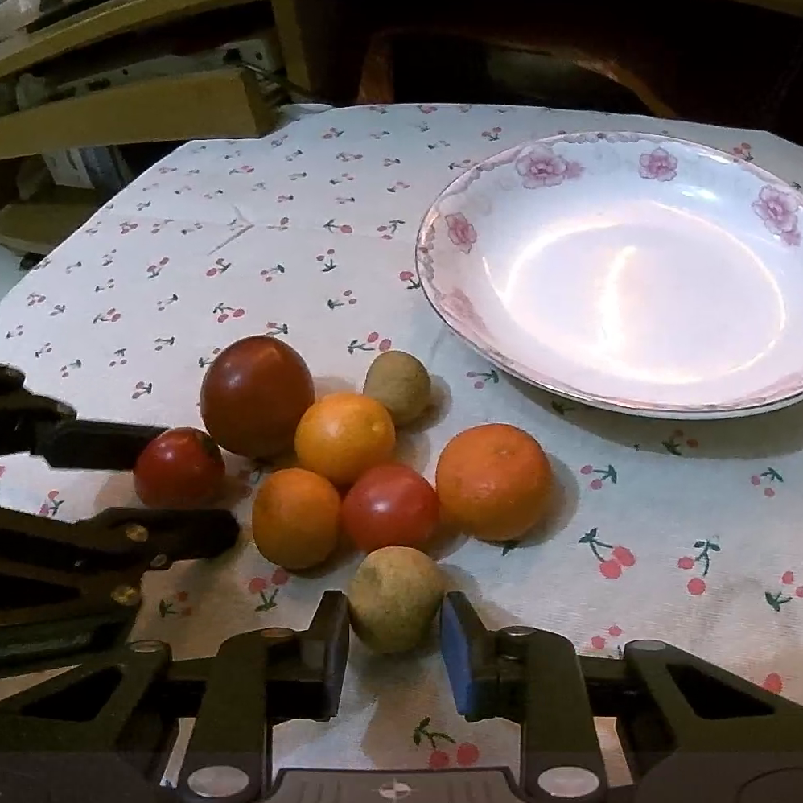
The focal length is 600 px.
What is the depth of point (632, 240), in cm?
24.6
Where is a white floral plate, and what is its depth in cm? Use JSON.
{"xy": [636, 274], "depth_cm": 23.5}
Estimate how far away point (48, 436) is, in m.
0.178
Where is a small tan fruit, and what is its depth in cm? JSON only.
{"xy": [395, 590], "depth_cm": 13.8}
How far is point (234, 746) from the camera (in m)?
0.063
